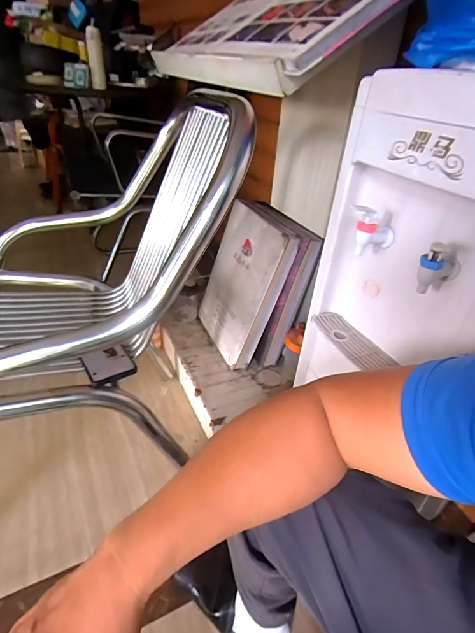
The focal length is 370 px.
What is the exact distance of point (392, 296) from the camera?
0.540 meters

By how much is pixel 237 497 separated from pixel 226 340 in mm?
827

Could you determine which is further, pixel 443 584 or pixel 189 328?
pixel 189 328

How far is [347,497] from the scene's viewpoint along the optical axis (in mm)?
371

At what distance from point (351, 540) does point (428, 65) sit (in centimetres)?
49.0

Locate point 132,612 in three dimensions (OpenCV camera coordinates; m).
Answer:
(-0.073, 0.206, 0.255)

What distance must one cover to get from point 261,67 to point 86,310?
580 mm

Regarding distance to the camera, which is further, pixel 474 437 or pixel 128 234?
pixel 128 234

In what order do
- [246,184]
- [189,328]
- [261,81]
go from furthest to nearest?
[246,184] → [189,328] → [261,81]

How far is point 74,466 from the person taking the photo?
904 millimetres

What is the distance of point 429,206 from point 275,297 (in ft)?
1.876

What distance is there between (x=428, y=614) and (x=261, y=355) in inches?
30.84

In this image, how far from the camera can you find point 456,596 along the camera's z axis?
34.2 cm

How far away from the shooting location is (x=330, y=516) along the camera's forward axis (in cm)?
36.4

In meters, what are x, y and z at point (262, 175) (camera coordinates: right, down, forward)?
(0.093, -0.521, 1.356)

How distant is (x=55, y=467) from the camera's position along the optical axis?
88.9 centimetres

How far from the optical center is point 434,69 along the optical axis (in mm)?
378

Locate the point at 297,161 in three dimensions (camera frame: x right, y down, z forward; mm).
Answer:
(154, -400, 946)

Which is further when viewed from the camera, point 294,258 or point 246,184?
point 246,184

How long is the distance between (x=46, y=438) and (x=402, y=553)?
0.879m

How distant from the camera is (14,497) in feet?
2.706

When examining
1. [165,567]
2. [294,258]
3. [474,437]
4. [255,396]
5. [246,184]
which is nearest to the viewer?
[474,437]

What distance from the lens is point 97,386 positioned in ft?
2.018
